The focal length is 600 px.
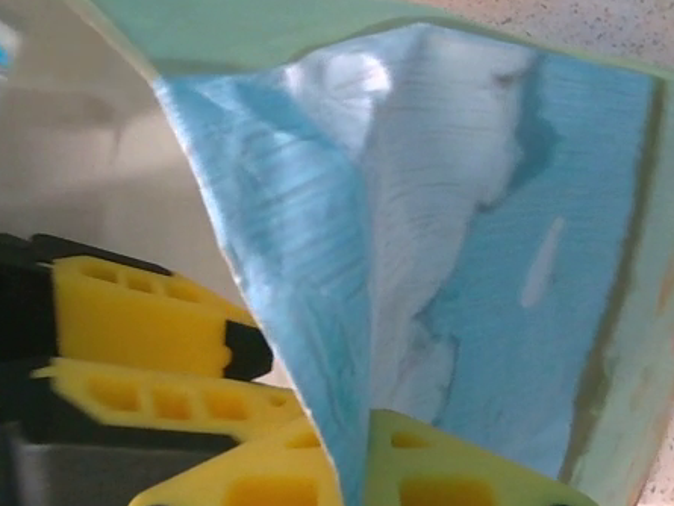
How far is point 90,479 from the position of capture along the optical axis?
98 mm

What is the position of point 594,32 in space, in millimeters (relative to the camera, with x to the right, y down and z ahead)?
(169, -145, 377)

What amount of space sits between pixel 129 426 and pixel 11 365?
0.026 m

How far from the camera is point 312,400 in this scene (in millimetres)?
64

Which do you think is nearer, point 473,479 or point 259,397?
point 473,479

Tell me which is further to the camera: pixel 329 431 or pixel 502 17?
pixel 502 17

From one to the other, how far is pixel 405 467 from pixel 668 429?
0.979 feet

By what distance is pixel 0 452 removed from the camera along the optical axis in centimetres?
9.7

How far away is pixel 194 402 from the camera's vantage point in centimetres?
11.7

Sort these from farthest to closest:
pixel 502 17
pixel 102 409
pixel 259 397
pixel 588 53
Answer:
pixel 502 17 > pixel 588 53 > pixel 259 397 > pixel 102 409

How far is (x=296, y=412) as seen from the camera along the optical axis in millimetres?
130

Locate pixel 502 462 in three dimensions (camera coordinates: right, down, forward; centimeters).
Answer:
(2.0, 2.5, 7.3)

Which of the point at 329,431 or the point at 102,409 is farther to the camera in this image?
the point at 102,409

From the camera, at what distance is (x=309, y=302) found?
0.065 m

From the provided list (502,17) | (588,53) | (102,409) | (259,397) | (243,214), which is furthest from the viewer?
(502,17)

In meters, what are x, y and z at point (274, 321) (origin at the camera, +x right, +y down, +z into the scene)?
(-0.006, 0.007, 0.062)

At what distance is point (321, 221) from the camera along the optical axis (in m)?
0.067

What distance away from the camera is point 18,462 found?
9.5 centimetres

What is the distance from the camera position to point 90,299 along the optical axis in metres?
0.149

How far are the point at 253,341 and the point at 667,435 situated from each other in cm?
25.3
